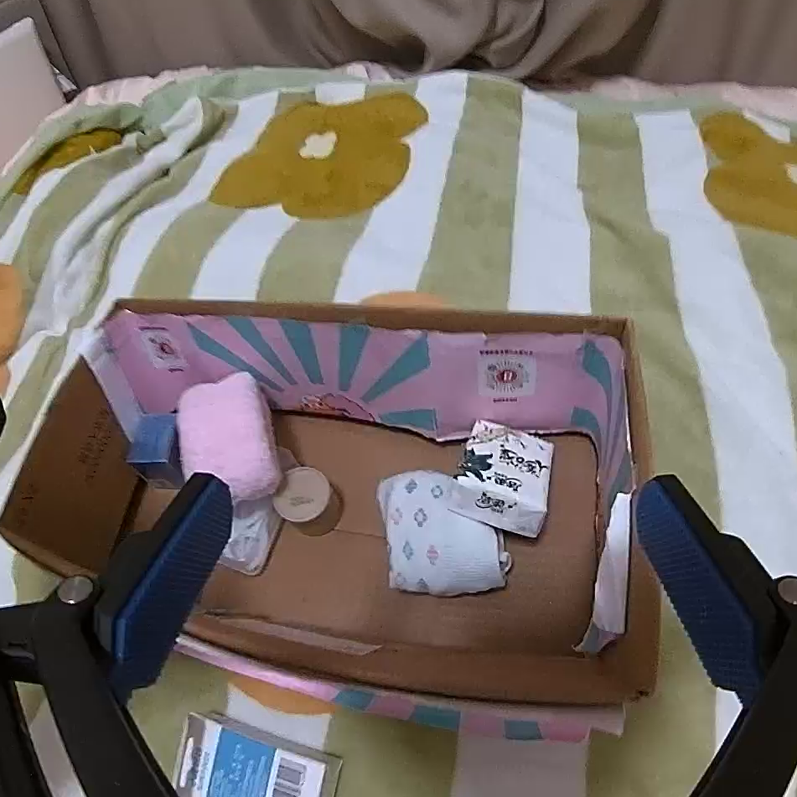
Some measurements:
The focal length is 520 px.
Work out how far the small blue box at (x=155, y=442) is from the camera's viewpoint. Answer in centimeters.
Maybe 29.3 centimeters.

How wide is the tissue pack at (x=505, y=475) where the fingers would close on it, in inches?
That'd be about 1.9 inches.

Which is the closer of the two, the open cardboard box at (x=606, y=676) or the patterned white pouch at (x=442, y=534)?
The open cardboard box is closer.

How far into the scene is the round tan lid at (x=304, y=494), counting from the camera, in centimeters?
27.4 centimeters or so.

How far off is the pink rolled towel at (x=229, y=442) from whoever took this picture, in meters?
The depth is 0.260 meters.

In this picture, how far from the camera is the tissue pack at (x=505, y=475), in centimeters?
Roughly 24.5 centimeters from the viewpoint.

